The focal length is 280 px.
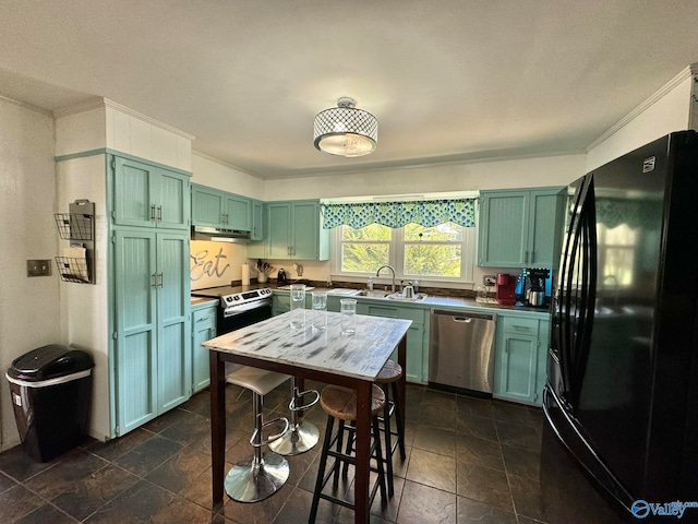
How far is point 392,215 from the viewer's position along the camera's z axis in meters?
3.52

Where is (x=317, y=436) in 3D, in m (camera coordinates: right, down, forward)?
(-0.24, 1.35, 2.16)

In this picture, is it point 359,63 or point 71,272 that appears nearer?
point 359,63

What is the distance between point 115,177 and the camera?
2.00 m

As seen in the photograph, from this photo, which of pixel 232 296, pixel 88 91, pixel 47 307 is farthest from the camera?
pixel 232 296

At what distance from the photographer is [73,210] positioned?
6.81 ft

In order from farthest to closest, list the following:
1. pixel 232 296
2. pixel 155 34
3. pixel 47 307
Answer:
pixel 232 296, pixel 47 307, pixel 155 34

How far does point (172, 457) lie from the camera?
192 cm

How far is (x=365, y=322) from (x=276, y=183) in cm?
285

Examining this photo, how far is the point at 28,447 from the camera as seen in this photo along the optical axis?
6.07ft

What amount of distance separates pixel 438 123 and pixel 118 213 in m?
2.53

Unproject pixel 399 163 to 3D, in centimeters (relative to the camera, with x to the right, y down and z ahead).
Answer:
(60, -116, 329)

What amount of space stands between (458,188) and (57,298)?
3846 mm

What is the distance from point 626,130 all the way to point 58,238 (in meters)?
4.38

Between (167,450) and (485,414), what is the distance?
259 cm

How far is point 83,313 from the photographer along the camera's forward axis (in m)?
2.11

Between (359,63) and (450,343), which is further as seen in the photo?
(450,343)

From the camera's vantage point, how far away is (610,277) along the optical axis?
954mm

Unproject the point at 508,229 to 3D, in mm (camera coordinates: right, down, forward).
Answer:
(1685, -339, 2941)

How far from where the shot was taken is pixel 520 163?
2977 mm

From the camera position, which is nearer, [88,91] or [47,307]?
[88,91]

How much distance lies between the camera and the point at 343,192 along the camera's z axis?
146 inches

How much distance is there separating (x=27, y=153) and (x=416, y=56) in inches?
107
